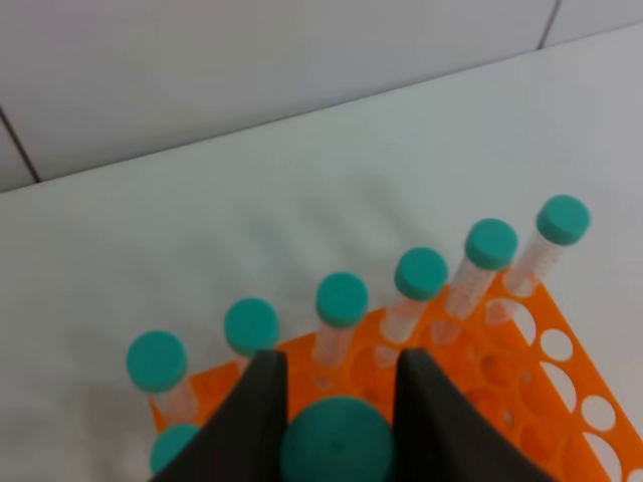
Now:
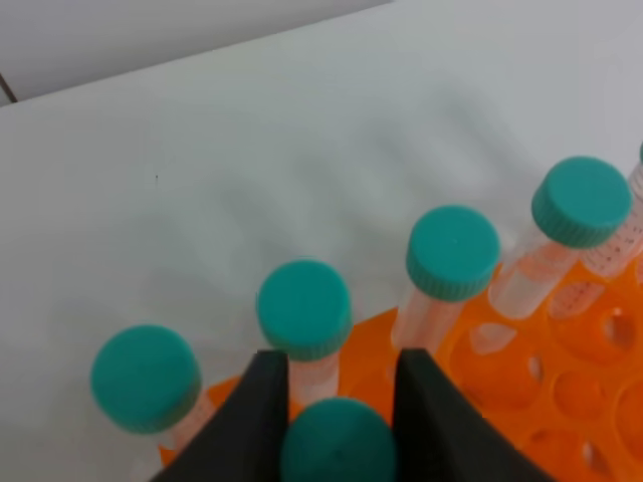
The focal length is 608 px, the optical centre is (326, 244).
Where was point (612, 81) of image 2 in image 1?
[504, 174]
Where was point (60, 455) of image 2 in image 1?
[94, 459]
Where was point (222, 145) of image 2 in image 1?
[210, 220]
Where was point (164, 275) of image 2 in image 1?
[168, 323]
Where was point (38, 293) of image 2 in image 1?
[71, 337]
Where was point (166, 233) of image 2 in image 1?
[168, 290]
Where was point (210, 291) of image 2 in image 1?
[203, 335]
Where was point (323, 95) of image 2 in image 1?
[288, 181]
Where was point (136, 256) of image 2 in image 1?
[145, 308]
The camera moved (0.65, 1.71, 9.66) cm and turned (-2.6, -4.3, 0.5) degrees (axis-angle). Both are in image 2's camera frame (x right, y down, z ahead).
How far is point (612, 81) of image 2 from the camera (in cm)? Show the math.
Same point in image 1: (504, 174)
Lens distortion: small
With the camera's turn undone = (504, 174) rotated by (2.6, 4.3, -0.5) degrees = (555, 142)
Shift in y = 142 − 81 = 61 px
Pixels from centre = 142 − 244 = -102 px
Depth = (focal length × move down − pixels from centre × move ahead) ÷ shift = (608 × 1.71 − (-102) × 9.66) ÷ 61 = (1039.68 − (-985.32)) ÷ 61 = 2025 ÷ 61 = 33.2 cm
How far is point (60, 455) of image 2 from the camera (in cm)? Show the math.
Same point in image 1: (94, 459)
Lens distortion: small
With the camera's turn undone = (94, 459) rotated by (2.6, 4.3, -0.5) degrees = (150, 425)
Shift in x = 150 − 60 = 90 px
Pixels from centre = 150 − 326 = -176 px
Depth = (focal length × move right − pixels from centre × move ahead) ÷ shift = (608 × 0.65 − (-176) × 9.66) ÷ 90 = (395.2 − (-1700.16)) ÷ 90 = 2095.36 ÷ 90 = 23.3 cm
